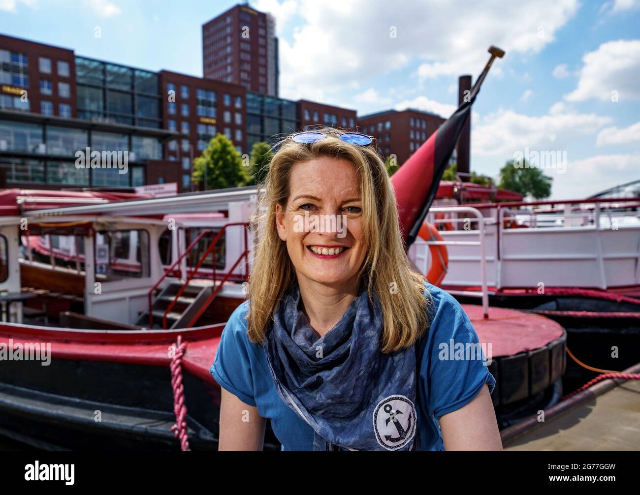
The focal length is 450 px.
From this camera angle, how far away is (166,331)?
14.3ft

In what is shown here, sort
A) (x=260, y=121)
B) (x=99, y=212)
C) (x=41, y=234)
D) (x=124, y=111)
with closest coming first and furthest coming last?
(x=99, y=212)
(x=41, y=234)
(x=124, y=111)
(x=260, y=121)

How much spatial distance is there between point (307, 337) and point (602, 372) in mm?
7140

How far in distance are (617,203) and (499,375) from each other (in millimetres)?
5302

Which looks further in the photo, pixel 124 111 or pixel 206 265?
pixel 124 111

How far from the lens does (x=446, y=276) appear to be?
349 inches

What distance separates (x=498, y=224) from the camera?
803 centimetres

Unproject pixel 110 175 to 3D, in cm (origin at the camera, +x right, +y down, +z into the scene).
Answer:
(-2216, -756, 4731)

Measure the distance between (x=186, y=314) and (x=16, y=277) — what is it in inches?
102

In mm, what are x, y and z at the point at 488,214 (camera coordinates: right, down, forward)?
(4322, -839, 11492)

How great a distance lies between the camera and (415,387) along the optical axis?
52.0 inches

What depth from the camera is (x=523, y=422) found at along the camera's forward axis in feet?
12.7

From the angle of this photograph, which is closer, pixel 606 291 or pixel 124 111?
pixel 606 291

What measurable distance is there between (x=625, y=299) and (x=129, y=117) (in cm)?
5932

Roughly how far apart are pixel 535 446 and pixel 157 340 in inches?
135

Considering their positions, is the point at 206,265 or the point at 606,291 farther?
the point at 206,265

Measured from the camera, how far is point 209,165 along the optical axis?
4553 cm

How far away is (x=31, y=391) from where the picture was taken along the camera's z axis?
4.75 metres

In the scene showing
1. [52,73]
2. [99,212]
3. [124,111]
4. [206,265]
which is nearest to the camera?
[99,212]

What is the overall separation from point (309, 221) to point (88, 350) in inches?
151

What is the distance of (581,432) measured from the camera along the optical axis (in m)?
3.76

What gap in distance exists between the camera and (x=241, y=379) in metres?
1.47

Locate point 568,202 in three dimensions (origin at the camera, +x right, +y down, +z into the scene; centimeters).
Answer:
(398, -71, 718)
